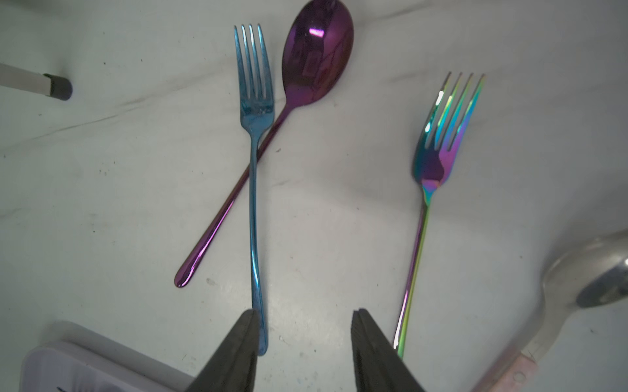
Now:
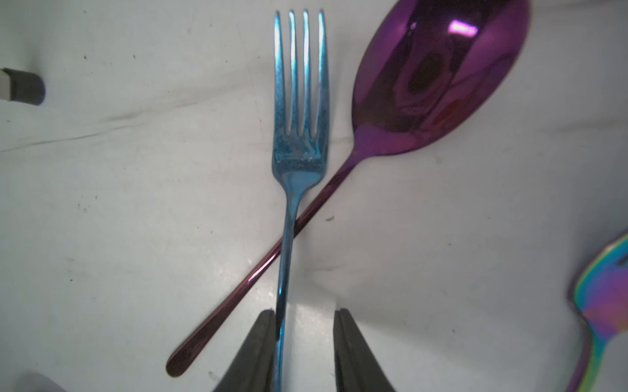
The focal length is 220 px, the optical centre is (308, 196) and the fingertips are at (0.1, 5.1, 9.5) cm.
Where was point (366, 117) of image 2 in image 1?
[290, 82]
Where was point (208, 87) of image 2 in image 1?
[194, 75]
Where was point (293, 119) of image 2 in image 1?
[251, 89]
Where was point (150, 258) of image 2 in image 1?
[158, 201]
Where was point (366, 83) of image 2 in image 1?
[285, 62]
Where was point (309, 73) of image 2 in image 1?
[257, 60]
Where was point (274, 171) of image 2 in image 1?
[242, 123]
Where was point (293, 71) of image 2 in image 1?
[248, 60]
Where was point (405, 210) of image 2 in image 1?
[320, 137]
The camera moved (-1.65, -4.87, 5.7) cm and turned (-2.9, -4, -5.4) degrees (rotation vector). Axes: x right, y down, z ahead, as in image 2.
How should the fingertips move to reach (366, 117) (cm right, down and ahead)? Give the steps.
Match in image 1: (290, 82)
Lens distortion: small, but non-square pixels can throw off triangulation
Estimated depth ≈ 7.8 cm
Right of the camera ≈ 2.0 cm
Down from the camera ≈ -2.6 cm
From the fingertips = (right, down, depth) − fingertips = (2.0, -2.6, 7.8) − (0.1, 5.1, 9.5) = (1.9, -7.7, -1.7) cm
Between the fingers? no
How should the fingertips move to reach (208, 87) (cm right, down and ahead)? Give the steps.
Match in image 1: (194, 75)
Lens distortion: small, but non-square pixels can throw off triangulation
Estimated depth ≈ 10.3 cm
Right of the camera ≈ -4.7 cm
Down from the camera ≈ -4.8 cm
From the fingertips = (right, down, depth) − fingertips = (-4.7, -4.8, 10.3) − (0.1, 5.1, 9.5) = (-4.8, -9.9, 0.8) cm
Between the fingers? no
